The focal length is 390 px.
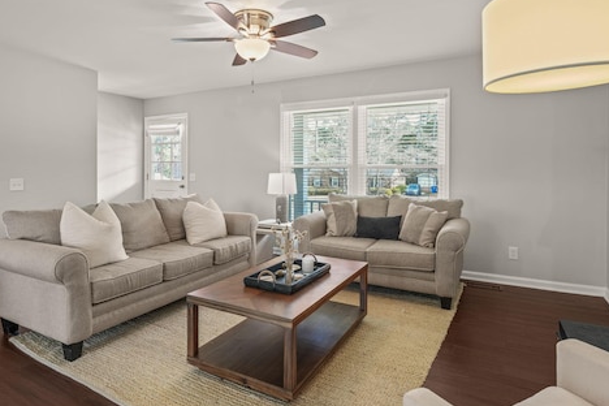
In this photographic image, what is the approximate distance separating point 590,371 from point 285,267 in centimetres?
180

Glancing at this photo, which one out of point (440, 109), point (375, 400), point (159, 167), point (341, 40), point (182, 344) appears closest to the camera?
point (375, 400)

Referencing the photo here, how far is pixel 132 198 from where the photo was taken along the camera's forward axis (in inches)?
266

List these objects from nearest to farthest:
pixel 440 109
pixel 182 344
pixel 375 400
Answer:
pixel 375 400, pixel 182 344, pixel 440 109

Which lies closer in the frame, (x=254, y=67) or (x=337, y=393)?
(x=337, y=393)

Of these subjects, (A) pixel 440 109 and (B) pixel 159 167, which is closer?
(A) pixel 440 109

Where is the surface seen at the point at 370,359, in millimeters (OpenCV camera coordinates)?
(423, 1020, 2646)

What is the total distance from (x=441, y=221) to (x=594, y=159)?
5.38 feet

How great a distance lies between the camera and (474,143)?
442 centimetres

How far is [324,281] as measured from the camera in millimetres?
2767

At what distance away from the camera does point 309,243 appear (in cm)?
413

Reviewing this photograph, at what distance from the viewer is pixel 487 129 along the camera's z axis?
434cm

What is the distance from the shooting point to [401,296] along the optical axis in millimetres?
3919

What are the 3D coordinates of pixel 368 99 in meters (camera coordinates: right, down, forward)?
(0.81, -1.32, 4.88)

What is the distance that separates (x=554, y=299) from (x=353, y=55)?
125 inches

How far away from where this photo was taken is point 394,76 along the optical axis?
186 inches

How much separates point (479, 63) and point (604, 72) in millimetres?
3511

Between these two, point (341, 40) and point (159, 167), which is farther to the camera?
point (159, 167)

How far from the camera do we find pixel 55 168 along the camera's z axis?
4354mm

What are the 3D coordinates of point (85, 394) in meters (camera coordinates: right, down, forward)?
(-1.22, 1.06, 2.15)

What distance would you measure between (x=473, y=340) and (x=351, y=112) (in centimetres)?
304

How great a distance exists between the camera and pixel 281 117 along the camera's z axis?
17.9 ft

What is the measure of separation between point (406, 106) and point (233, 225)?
2.53 metres
